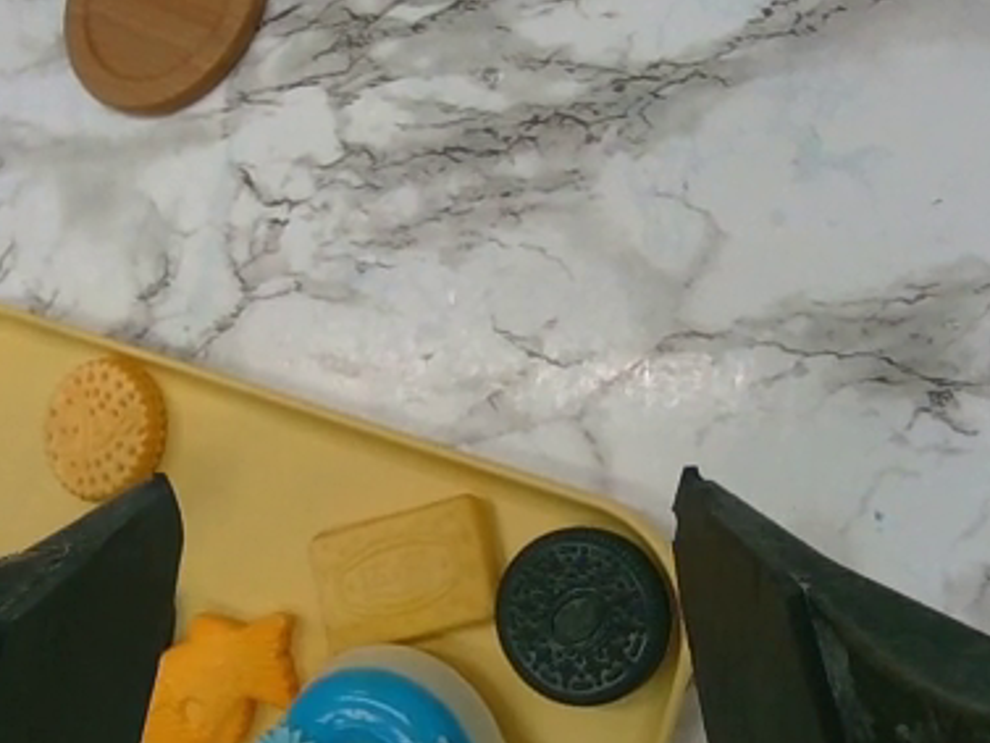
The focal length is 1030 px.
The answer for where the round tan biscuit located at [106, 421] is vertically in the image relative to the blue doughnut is up.
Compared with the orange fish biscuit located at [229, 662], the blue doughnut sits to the right in the photo.
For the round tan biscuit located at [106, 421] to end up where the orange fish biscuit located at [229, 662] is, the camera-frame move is 4.9cm right, 7.1cm down and 3.5cm back.
